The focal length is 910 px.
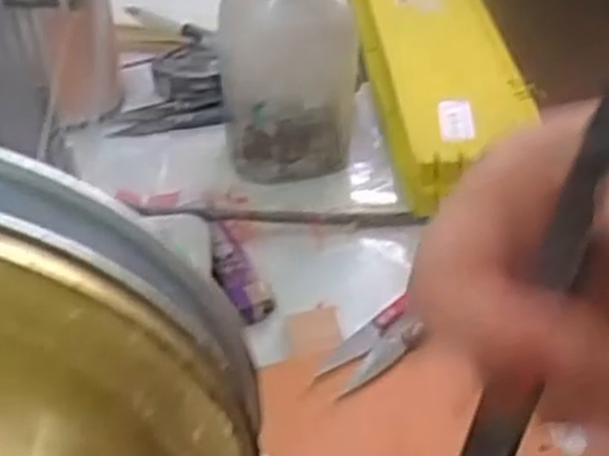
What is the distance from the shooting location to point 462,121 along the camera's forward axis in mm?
442

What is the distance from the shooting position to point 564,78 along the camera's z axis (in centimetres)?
201.0

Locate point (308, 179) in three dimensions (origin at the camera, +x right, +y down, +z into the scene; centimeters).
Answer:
(0.2, -2.4, 45.8)

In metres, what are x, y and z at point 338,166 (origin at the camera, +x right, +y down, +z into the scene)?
(0.017, -0.031, 0.461)

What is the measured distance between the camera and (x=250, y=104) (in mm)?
433

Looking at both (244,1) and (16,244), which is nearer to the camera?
(16,244)

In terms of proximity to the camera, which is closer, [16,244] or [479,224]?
[16,244]

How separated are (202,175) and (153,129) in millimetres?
49

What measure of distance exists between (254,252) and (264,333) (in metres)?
0.050

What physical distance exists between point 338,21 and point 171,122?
0.411 feet

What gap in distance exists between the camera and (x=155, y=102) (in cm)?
52.0

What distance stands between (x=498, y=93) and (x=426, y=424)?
8.06 inches

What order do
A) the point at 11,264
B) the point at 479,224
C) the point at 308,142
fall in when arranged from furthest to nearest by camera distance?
the point at 308,142
the point at 479,224
the point at 11,264

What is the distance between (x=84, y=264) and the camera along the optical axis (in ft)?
0.420

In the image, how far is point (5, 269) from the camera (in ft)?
0.408

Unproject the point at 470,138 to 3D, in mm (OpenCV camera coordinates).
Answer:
(79, -43, 429)

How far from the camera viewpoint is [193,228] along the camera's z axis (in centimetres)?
40.1

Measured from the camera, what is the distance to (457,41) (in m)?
0.523

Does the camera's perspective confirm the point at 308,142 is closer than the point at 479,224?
No

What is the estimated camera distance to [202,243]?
1.300ft

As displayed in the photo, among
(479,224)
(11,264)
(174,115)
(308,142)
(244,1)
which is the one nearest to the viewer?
(11,264)

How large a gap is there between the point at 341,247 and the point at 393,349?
69 millimetres
